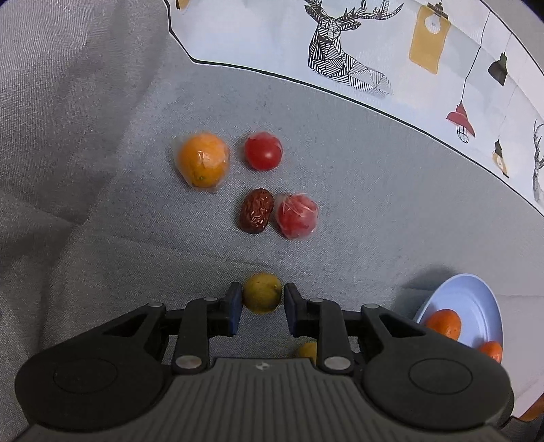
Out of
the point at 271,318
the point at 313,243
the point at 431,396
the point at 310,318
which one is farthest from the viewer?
the point at 313,243

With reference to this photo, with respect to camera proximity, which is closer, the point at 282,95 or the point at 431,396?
the point at 431,396

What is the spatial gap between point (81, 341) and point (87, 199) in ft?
0.443

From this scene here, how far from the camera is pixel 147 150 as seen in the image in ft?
0.612

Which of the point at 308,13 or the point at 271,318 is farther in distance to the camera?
the point at 308,13

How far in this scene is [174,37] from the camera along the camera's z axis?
0.617ft

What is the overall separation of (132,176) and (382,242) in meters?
0.218

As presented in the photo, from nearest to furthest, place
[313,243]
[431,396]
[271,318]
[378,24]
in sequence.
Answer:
[431,396], [271,318], [313,243], [378,24]

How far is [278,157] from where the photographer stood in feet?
0.623

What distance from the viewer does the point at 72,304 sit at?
0.134 m

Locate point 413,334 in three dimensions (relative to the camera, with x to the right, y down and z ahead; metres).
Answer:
(0.048, 0.035, 0.067)

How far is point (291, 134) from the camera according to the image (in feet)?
0.726

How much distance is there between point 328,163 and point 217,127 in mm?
105

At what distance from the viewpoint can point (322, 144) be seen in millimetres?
226

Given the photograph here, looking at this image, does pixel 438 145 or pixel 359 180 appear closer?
pixel 359 180

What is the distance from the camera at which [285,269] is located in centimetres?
18.3

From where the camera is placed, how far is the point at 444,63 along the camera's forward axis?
0.260m

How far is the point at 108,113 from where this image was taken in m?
0.149

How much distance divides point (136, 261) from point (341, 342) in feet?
0.478

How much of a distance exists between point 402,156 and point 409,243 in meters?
0.104

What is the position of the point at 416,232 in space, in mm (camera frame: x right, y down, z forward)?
(151, 5, 221)

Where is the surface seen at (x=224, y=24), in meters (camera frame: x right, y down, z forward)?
(-0.050, -0.255, 0.240)

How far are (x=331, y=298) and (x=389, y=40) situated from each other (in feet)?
1.165
